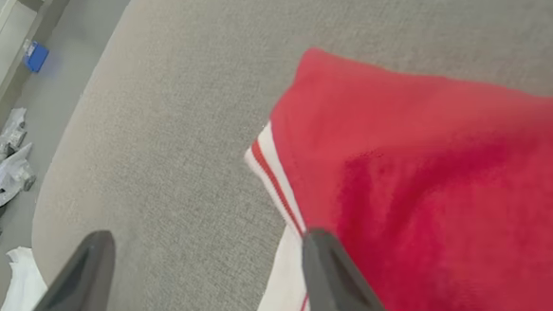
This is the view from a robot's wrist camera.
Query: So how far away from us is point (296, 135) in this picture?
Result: 15.9 cm
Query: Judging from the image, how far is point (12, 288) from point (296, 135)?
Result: 129.2 cm
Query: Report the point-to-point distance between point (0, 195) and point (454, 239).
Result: 178.2 cm
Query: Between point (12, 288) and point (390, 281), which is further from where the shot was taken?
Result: point (12, 288)
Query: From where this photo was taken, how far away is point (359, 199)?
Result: 14.2 cm
